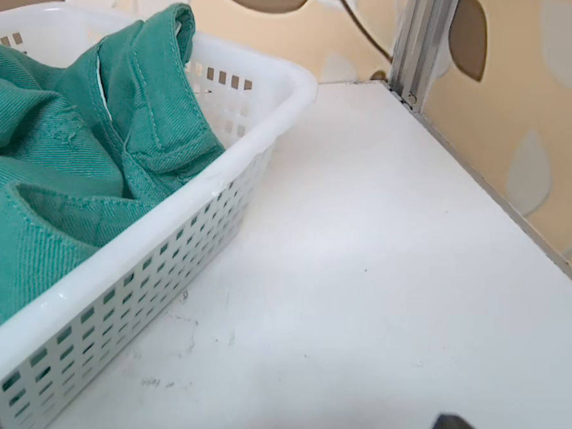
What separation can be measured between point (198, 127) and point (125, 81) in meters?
0.060

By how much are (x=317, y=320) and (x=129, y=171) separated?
0.137 m

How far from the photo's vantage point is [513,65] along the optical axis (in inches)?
16.37

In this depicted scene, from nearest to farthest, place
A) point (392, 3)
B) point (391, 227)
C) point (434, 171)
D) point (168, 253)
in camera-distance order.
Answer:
point (168, 253)
point (391, 227)
point (434, 171)
point (392, 3)

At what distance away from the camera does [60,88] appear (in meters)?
0.285

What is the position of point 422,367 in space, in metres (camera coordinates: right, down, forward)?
(0.069, 0.075, 0.249)

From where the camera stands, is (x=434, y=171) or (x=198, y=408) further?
(x=434, y=171)

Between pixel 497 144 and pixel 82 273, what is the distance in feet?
1.361

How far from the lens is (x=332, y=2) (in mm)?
473

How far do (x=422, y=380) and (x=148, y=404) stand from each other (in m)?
0.140

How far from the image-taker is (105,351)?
0.201m

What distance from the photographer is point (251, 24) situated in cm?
46.2

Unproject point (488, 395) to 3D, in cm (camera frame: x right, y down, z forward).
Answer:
(9.8, 8.4, 24.2)

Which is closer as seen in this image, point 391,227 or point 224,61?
point 224,61

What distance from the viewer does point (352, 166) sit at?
375 mm

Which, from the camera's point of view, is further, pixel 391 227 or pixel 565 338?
pixel 391 227

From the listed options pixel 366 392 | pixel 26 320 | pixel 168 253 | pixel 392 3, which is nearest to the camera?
pixel 26 320

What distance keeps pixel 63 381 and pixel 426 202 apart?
10.77 inches

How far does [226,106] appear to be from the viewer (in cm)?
28.2

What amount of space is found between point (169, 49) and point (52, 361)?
17.3 centimetres

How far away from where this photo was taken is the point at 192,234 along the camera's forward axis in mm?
208

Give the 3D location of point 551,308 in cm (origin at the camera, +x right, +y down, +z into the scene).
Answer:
(15.2, 5.1, 28.9)

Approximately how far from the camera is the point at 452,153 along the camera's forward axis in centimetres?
40.2
